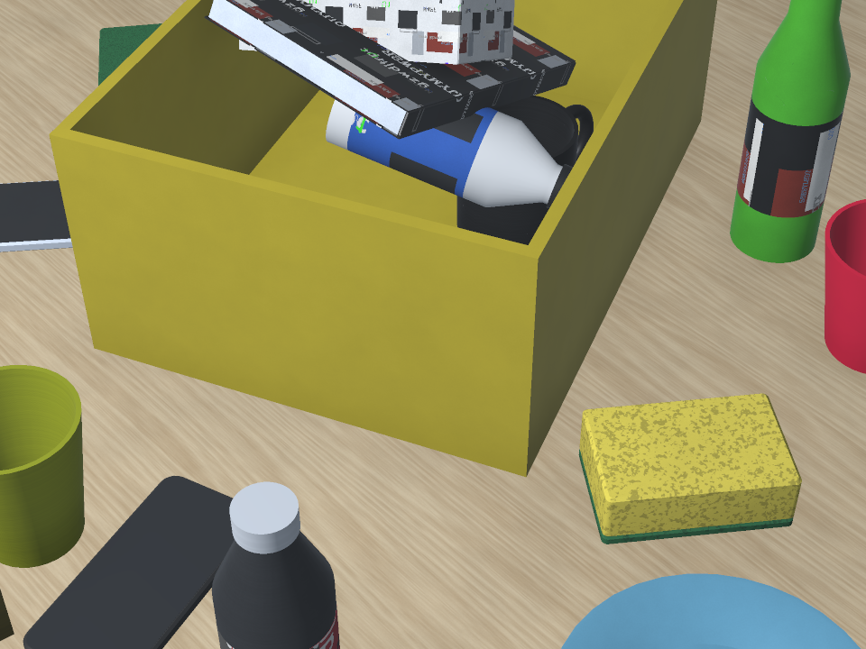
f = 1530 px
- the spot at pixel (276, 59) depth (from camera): 91.9 centimetres
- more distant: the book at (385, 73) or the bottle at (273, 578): the book
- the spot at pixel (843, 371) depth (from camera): 98.2 centimetres
